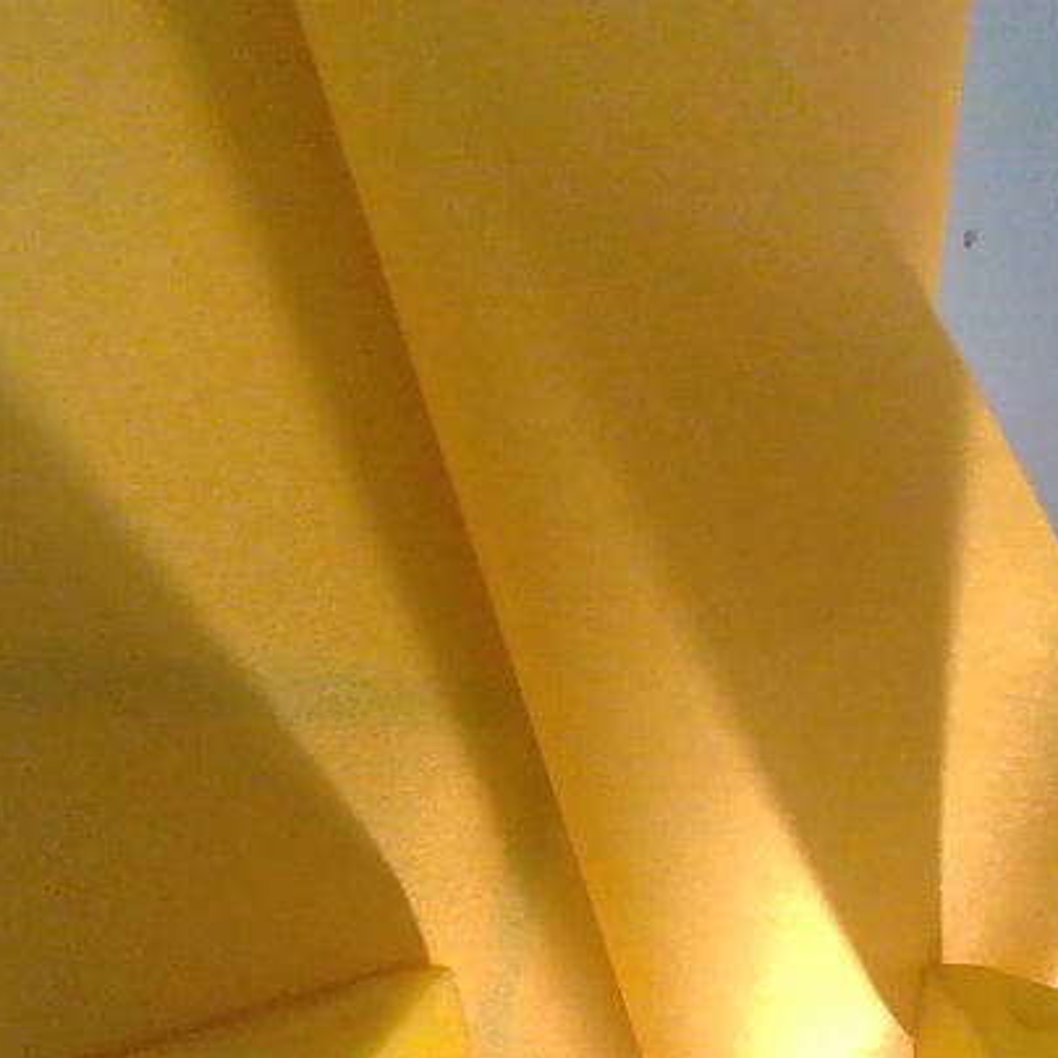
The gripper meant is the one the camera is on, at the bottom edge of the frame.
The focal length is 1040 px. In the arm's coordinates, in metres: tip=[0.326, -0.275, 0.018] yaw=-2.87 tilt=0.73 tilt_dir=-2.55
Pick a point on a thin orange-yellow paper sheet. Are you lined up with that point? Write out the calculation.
Thin orange-yellow paper sheet: pixel (189, 758)
Spot straight below the gripper: (651, 991)
Offset right in the image ≈ -0.036 m
Offset up in the image ≈ 0.030 m
Image right, in the arm's axes = (cos(yaw), sin(yaw)) = (cos(-2.87), sin(-2.87)) = (-0.963, -0.268)
Image up, in the arm's axes = (-sin(yaw), cos(yaw)) = (0.268, -0.963)
Move = offset right × image right + offset up × image up = -0.036 × (-0.963, -0.268) + 0.030 × (0.268, -0.963) = (0.043, -0.019) m
Target = tip + move = (0.326, -0.275) + (0.043, -0.019) = (0.369, -0.294) m
Length of the move = √(0.043² + (-0.019)²) = 0.047 m
Lined up (within 0.02 m)? 0.047 ≥ 0.02, so no
